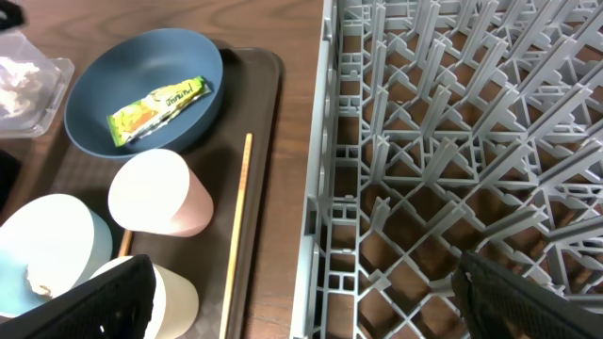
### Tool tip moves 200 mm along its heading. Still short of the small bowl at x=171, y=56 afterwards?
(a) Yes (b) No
(a) Yes

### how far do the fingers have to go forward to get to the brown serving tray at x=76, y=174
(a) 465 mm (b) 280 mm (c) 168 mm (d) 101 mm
(b) 280 mm

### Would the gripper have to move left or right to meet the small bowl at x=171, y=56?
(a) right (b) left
(b) left

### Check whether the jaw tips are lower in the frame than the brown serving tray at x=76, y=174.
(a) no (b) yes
(b) yes

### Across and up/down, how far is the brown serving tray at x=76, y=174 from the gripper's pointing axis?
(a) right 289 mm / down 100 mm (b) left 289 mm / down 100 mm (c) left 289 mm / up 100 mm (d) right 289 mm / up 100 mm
(b) left 289 mm / down 100 mm

